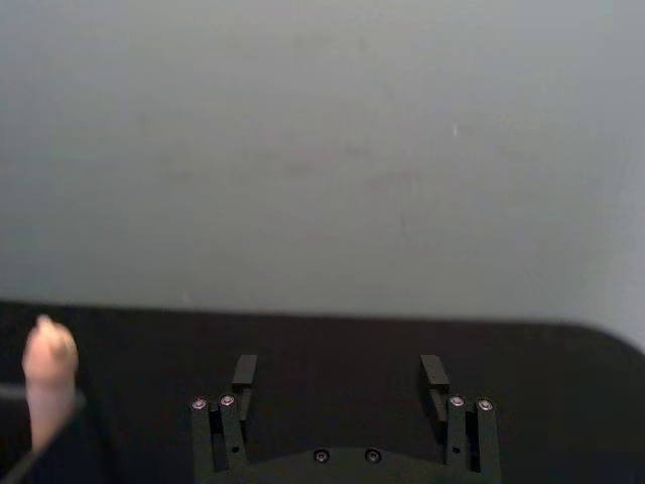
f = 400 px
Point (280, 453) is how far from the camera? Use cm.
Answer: 30.7 centimetres.
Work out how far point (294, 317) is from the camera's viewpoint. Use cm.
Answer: 44.3 centimetres.
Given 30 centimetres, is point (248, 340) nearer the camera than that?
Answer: No.
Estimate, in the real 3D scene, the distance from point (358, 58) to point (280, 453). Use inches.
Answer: 13.4 inches.
